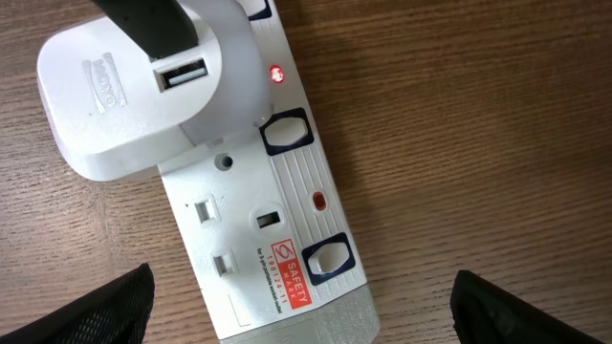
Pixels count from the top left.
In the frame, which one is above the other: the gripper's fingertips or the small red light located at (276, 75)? the small red light located at (276, 75)
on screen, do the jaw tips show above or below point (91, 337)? above
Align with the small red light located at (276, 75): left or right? left
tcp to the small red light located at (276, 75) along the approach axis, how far 2.0 inches
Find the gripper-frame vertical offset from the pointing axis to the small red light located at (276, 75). up by 2.2 inches
